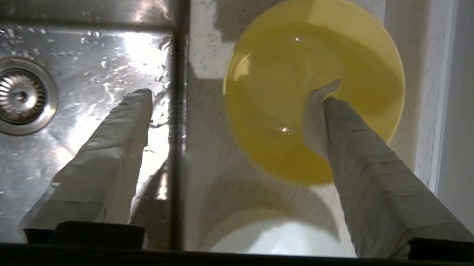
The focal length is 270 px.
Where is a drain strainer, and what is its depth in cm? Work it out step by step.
Location: (15, 88)
Endpoints: (15, 57), (15, 134)
Size in pixels = 134 - 57 = 77 px
Physical size ≈ 11.7 cm
Depth = focal length · physical size / size in pixels = 270 · 11.7 / 77 = 41.0 cm
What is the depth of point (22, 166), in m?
0.41
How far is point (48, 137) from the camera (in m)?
0.41
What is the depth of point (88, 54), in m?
0.41
